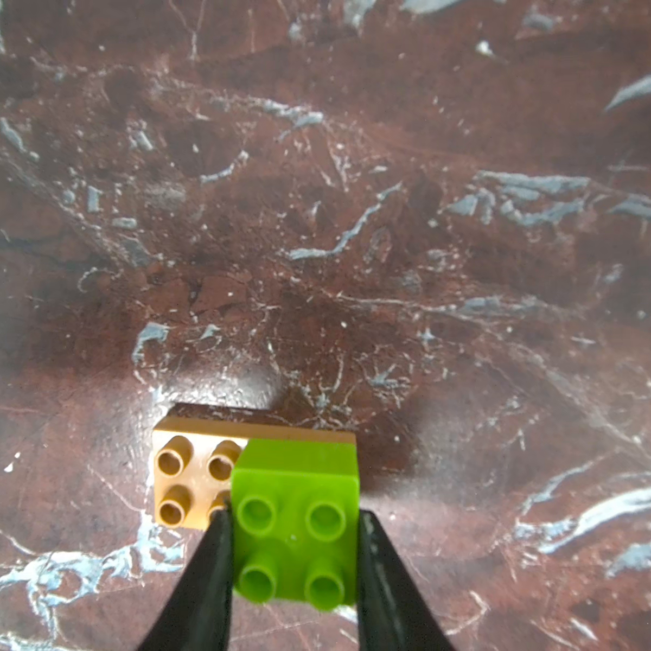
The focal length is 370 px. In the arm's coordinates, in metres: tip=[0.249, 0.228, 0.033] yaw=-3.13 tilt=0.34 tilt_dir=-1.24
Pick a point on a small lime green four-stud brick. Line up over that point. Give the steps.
Small lime green four-stud brick: at (296, 506)
Going straight down, the gripper lands at: (294, 528)
Error right in the image: about 0.001 m
Error up in the image: about 0.009 m
Image right, in the arm's axes = (cos(yaw), sin(yaw)) = (cos(-3.13), sin(-3.13)) = (-1.000, -0.012)
Image up, in the arm's axes = (-sin(yaw), cos(yaw)) = (0.012, -1.000)
Move = error right * image right + error up * image up = 0.001 * (-1.000, -0.012) + 0.009 * (0.012, -1.000) = (-0.001, -0.009) m
New position = tip + move = (0.249, 0.228) + (-0.001, -0.009) = (0.248, 0.219) m
Distance to move = sqrt((-0.001)^2 + (-0.009)^2) = 0.009 m
Lined up already (within 0.02 m)? 0.009 < 0.02, so yes
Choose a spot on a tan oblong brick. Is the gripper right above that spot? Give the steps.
Tan oblong brick: at (189, 479)
Going straight down, the gripper lands at: (294, 528)
Error right in the image: about -0.035 m
Error up in the image: about -0.001 m
Image right, in the arm's axes = (cos(yaw), sin(yaw)) = (cos(-3.13), sin(-3.13)) = (-1.000, -0.012)
Image up, in the arm's axes = (-sin(yaw), cos(yaw)) = (0.012, -1.000)
Move = error right * image right + error up * image up = -0.035 * (-1.000, -0.012) + (-0.001) * (0.012, -1.000) = (0.035, 0.001) m
New position = tip + move = (0.249, 0.228) + (0.035, 0.001) = (0.284, 0.229) m
Distance to move = sqrt(0.035^2 + 0.001^2) = 0.035 m
Lined up (within 0.02 m)? 0.035 >= 0.02, so no
